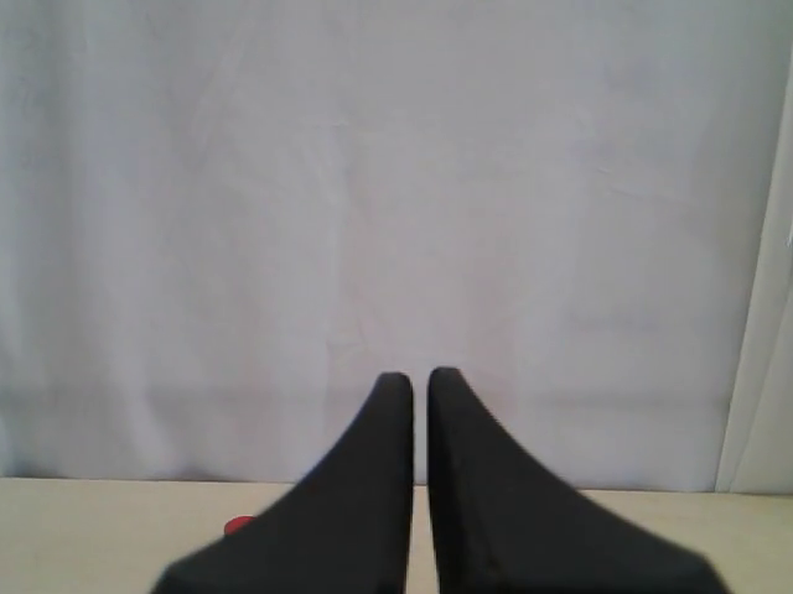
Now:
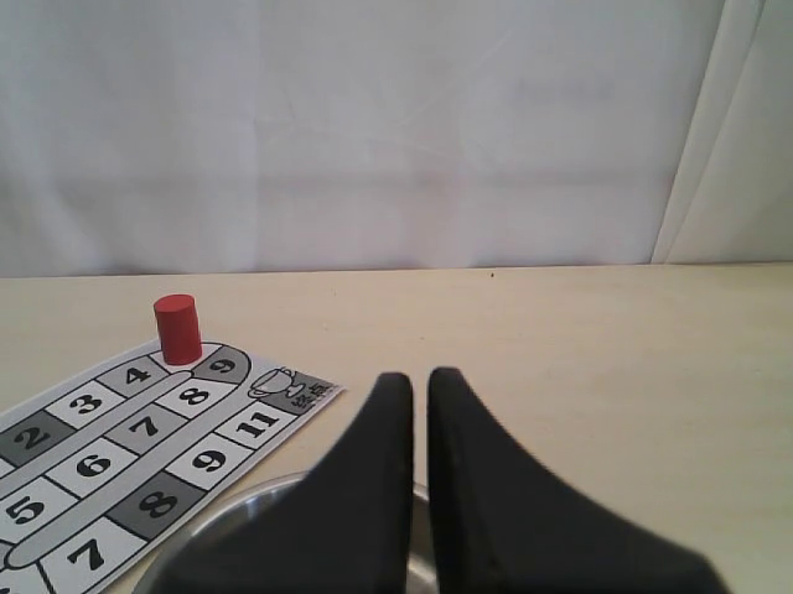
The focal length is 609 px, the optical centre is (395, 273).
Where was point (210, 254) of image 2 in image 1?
[275, 462]
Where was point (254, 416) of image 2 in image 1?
out of view
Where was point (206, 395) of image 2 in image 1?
out of view
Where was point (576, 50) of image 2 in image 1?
[622, 288]
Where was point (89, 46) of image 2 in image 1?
[195, 280]
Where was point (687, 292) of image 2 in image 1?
[755, 529]
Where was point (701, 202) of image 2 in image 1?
[761, 431]
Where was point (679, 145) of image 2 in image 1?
[731, 375]
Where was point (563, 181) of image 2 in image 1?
[617, 405]
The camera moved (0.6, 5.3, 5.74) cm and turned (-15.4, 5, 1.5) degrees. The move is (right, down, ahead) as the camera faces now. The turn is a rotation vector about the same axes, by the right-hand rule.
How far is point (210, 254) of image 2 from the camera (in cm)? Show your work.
Same point in image 1: (275, 462)
Lens distortion: small
Without the rotation = (275, 462) rotated by (15.4, -5, -1.5) degrees = (228, 298)
Parallax in y = 298 - 254 = 44 px
Pixels from centre = 298 - 273 = 25 px
Depth = (focal length · move down - pixels from centre · move ahead) / parallax = (609 · 5.3 - 25 · 5.74) / 44 = (3227.7 - 143.5) / 44 = 3084.2 / 44 = 70.1 cm
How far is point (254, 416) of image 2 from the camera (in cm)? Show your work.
Same point in image 1: out of view, so can't triangulate
Estimated depth ≈ 47.3 cm
